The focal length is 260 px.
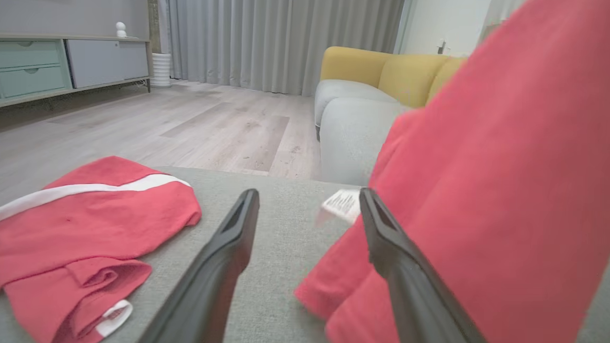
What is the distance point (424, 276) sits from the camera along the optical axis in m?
0.066

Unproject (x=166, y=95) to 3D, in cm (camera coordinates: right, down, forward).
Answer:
(-138.4, -75.9, 256.4)

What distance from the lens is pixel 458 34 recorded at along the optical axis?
1.885 meters

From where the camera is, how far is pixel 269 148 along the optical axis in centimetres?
159.2

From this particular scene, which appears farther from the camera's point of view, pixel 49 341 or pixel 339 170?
pixel 339 170

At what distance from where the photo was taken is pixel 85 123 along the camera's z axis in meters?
1.598

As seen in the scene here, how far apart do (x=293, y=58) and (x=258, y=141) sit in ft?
7.289

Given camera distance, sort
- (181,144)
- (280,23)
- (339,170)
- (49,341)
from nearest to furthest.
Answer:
(49,341) → (339,170) → (181,144) → (280,23)

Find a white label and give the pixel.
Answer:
(341,205)

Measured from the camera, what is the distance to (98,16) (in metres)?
2.210

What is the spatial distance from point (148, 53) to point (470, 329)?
311.6 cm

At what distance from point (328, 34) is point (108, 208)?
3.625 m

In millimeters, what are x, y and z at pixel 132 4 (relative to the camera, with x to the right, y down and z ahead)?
(-1763, -1705, 2580)

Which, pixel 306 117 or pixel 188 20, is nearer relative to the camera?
pixel 306 117

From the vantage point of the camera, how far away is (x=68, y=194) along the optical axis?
0.266 metres

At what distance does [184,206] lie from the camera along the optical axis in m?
0.298

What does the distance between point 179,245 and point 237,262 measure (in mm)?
219

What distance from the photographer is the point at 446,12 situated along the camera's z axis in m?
2.111
